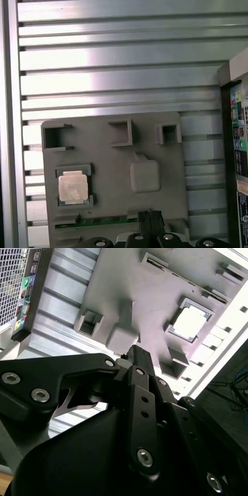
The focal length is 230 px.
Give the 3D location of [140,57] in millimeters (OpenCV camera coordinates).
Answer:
(26, -106, 375)

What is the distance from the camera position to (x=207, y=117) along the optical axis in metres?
0.368

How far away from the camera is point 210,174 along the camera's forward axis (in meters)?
0.364

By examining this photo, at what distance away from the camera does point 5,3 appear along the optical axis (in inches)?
15.30

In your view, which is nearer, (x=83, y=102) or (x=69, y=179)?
(x=69, y=179)

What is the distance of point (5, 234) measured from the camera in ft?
1.207

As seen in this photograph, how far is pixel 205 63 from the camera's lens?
372 mm

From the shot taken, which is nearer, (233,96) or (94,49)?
(233,96)

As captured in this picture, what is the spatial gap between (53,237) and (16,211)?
7.3cm

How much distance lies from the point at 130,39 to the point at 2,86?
21.7 cm

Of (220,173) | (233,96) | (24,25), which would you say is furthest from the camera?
(24,25)

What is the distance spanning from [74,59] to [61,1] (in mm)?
98

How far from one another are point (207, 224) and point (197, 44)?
0.947 feet

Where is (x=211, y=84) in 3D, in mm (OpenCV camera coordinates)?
(142, -63, 370)

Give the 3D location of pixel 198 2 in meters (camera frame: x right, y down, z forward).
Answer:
(0.121, -0.198, 0.376)

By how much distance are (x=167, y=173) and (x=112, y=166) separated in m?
0.087

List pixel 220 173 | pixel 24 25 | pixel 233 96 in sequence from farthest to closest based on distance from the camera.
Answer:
pixel 24 25 → pixel 220 173 → pixel 233 96

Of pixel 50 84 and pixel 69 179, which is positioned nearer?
pixel 69 179

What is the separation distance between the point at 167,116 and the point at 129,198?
14.2 cm

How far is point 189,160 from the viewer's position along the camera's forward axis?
365 millimetres

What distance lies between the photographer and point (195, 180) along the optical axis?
36.3cm

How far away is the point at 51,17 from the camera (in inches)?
15.12

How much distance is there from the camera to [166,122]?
36.4 cm
